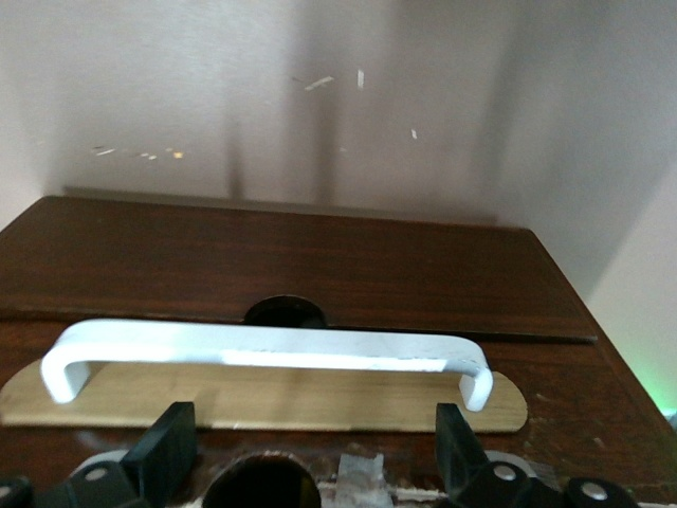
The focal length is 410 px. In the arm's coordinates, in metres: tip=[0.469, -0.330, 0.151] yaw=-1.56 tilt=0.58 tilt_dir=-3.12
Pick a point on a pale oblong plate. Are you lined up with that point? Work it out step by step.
Pale oblong plate: at (266, 400)
Going straight down, the gripper lands at: (316, 413)
Error right in the image ≈ -0.020 m
Error up in the image ≈ 0.006 m
Image right, in the arm's axes = (cos(yaw), sin(yaw)) = (cos(-1.56), sin(-1.56)) = (0.011, -1.000)
Image up, in the arm's axes = (-sin(yaw), cos(yaw)) = (1.000, 0.011)
Move = error right × image right + error up × image up = -0.020 × (0.011, -1.000) + 0.006 × (1.000, 0.011) = (0.006, 0.020) m
Target = tip + move = (0.469, -0.330) + (0.006, 0.020) = (0.475, -0.310) m
Length of the move = √(0.006² + 0.020²) = 0.021 m
Lined up (within 0.02 m)? 0.021 ≥ 0.02, so no
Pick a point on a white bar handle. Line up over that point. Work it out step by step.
White bar handle: at (266, 348)
Going straight down, the gripper lands at: (316, 413)
Error right in the image ≈ -0.016 m
Error up in the image ≈ 0.036 m
Image right, in the arm's axes = (cos(yaw), sin(yaw)) = (cos(-1.56), sin(-1.56)) = (0.011, -1.000)
Image up, in the arm's axes = (-sin(yaw), cos(yaw)) = (1.000, 0.011)
Move = error right × image right + error up × image up = -0.016 × (0.011, -1.000) + 0.036 × (1.000, 0.011) = (0.036, 0.016) m
Target = tip + move = (0.469, -0.330) + (0.036, 0.016) = (0.505, -0.314) m
Length of the move = √(0.036² + 0.016²) = 0.039 m
Lined up before moving (within 0.02 m)? 0.039 ≥ 0.02, so no
